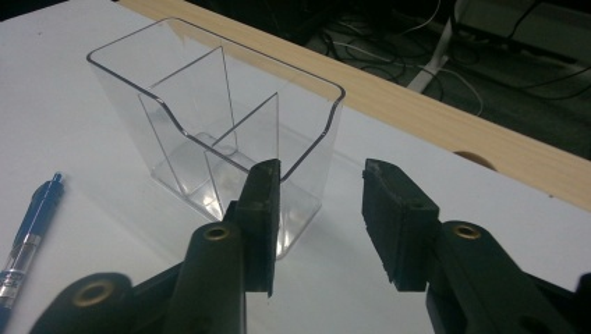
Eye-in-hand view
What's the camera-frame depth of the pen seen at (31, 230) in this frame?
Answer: Approx. 196 mm.
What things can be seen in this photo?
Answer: A clear plastic organizer, a pen, a table, cables and gripper fingers.
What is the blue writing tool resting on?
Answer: The white tabletop.
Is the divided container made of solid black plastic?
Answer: No, it is clear and see-through.
